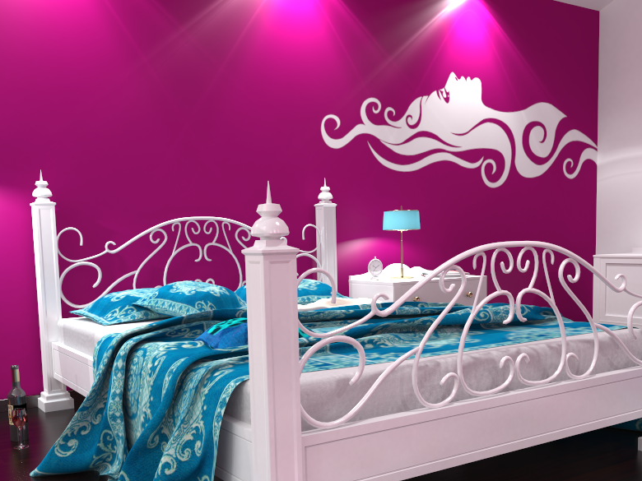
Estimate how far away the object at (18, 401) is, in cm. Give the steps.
Edges: (14, 364), (20, 449)
True size ≈ 34.5 cm
Apparent size = √((20 - 14)² + (449 - 364)²) = 85 px
Focal length ≈ 730 px
Depth = focal length × true size / apparent size = 730 × 34.5 / 85 = 296.3 cm
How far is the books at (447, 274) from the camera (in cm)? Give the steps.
Edges: (422, 273), (460, 274)
True size ≈ 23.6 cm
Apparent size = √((460 - 422)² + (274 - 273)²) = 38 px
Depth = focal length × true size / apparent size = 730 × 23.6 / 38 = 453.4 cm
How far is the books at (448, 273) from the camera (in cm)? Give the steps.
Edges: (421, 274), (470, 272)
True size ≈ 30.5 cm
Apparent size = √((470 - 421)² + (274 - 272)²) = 49 px
Depth = focal length × true size / apparent size = 730 × 30.5 / 49 = 454.4 cm
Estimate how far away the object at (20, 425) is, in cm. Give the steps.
Edges: (18, 408), (21, 450)
True size ≈ 16.6 cm
Apparent size = √((21 - 18)² + (450 - 408)²) = 42 px
Depth = focal length × true size / apparent size = 730 × 16.6 / 42 = 288.5 cm
